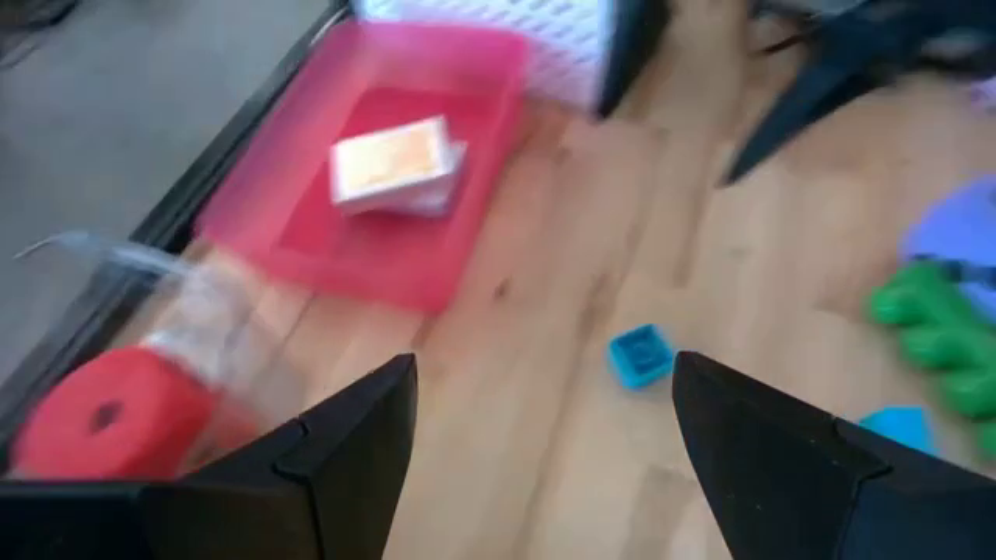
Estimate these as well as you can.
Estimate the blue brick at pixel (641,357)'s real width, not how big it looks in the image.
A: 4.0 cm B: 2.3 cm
A
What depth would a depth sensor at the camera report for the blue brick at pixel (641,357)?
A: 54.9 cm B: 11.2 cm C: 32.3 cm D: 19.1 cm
C
